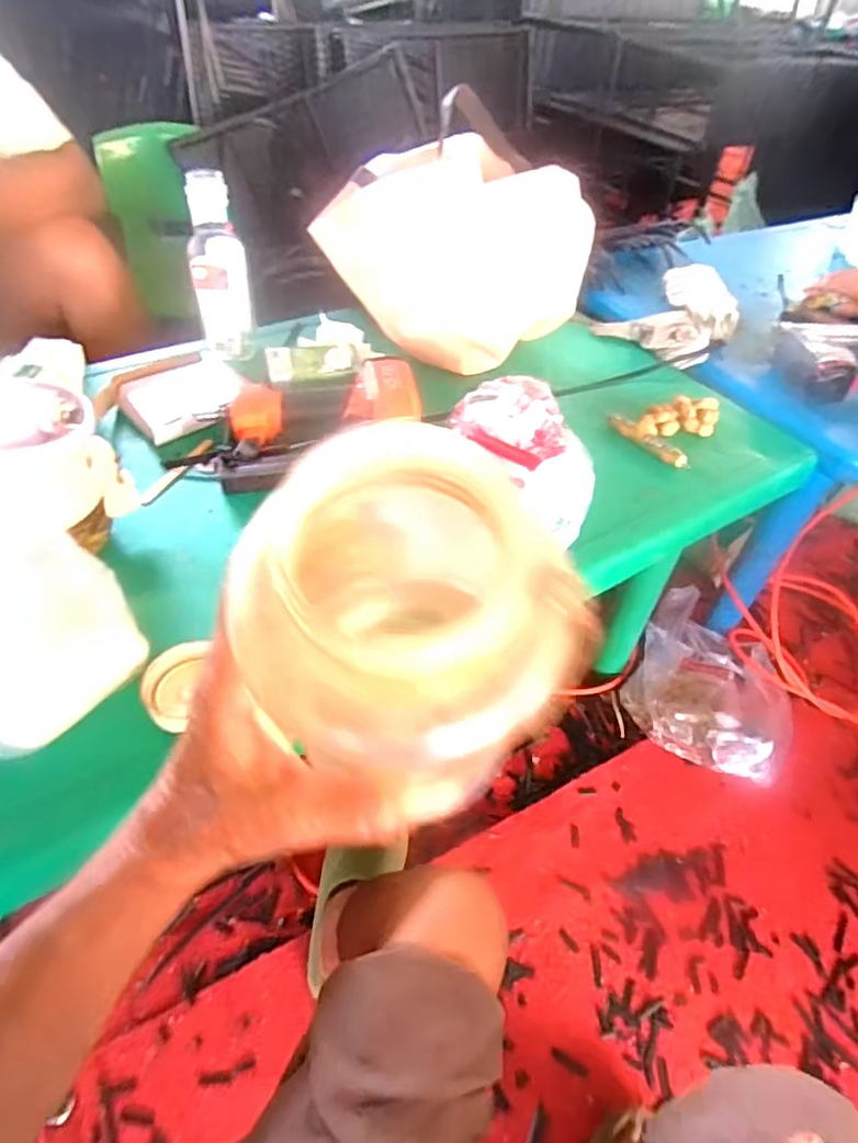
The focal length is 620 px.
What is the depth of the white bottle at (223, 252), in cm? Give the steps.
Edge pixels: (200, 169), (232, 358)
True span: about 23.0 cm
Span in pixels = sqrt((232 - 200)^2 + (358 - 169)^2) = 192 px
Distance = focal length * true span / span in pixels = 620 * 23.0 / 192 = 74.3 cm
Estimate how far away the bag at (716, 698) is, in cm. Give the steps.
Edge pixels: (645, 634), (782, 766)
True span: about 31.8 cm
Span in pixels = sqrt((782 - 645)^2 + (766 - 634)^2) = 190 px
Distance = focal length * true span / span in pixels = 620 * 31.8 / 190 = 103.8 cm
